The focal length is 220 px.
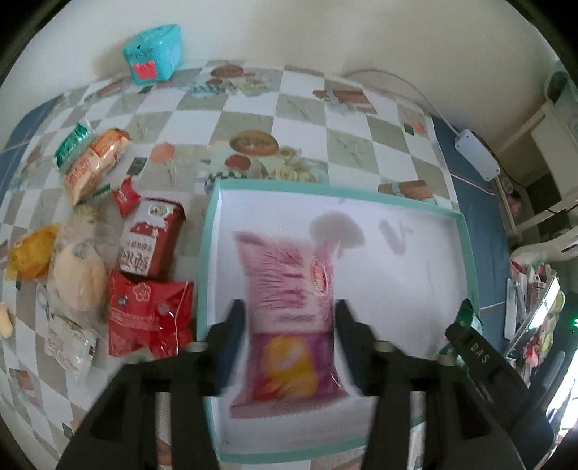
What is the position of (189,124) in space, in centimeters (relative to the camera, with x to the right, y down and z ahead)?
(-11.7, -14.7, 21.4)

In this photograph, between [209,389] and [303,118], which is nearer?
[209,389]

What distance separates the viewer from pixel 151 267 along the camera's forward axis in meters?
0.145

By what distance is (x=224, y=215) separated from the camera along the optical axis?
188mm

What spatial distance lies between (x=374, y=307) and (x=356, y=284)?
0.029m

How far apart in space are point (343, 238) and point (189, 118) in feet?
0.748

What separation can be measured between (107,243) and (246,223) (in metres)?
0.143

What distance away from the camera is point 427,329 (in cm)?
19.4

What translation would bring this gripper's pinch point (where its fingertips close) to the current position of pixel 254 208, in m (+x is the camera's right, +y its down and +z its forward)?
(-0.030, -0.071, 0.065)

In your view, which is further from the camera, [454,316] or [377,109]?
[377,109]

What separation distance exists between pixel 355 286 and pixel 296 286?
0.116m

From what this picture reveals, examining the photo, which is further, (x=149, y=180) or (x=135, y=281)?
(x=149, y=180)

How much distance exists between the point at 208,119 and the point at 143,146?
8.4cm

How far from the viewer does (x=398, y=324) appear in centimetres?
19.0

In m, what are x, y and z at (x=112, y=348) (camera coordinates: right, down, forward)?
(-0.137, 0.078, 0.120)

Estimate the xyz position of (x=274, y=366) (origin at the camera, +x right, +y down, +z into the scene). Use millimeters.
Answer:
(-6, 47, 80)

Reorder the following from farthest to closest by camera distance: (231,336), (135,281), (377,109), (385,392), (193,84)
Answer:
(377,109)
(193,84)
(135,281)
(231,336)
(385,392)

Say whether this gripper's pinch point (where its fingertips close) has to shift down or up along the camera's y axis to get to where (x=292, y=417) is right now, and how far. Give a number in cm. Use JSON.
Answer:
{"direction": "down", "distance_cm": 11.0}

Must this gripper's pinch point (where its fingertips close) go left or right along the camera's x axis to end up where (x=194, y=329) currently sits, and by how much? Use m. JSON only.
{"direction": "left", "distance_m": 0.065}

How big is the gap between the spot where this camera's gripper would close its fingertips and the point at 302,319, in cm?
4.3

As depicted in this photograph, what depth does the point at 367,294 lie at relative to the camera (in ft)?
0.634

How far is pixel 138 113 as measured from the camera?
0.685ft

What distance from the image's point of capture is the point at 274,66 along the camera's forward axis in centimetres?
27.1

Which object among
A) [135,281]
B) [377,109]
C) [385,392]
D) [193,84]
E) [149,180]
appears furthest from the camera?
[377,109]

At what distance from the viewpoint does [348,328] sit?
0.079 metres

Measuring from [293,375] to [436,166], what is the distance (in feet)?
1.158

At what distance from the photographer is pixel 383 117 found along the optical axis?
281 millimetres
